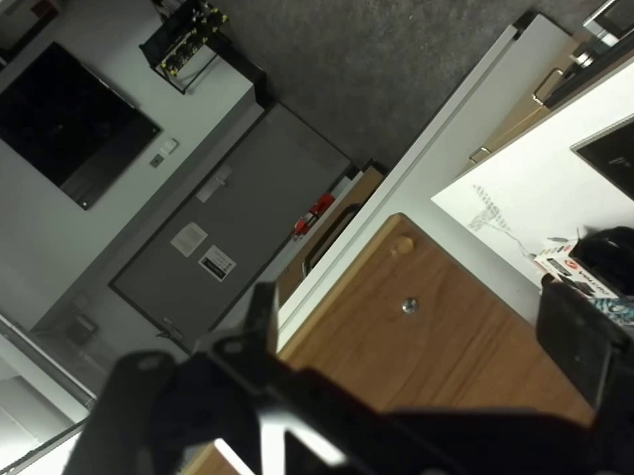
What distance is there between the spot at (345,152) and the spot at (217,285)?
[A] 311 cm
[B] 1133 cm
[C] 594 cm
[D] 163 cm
D
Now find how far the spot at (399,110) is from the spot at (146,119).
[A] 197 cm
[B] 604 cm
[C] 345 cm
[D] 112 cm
A
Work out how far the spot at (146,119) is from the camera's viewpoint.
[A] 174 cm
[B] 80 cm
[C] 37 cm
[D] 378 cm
D
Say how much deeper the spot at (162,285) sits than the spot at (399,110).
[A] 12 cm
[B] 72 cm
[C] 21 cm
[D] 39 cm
B
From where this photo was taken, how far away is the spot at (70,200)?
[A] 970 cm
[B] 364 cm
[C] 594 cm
B
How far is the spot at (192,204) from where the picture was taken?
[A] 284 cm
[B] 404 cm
B
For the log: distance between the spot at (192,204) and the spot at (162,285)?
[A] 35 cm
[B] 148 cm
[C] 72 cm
C
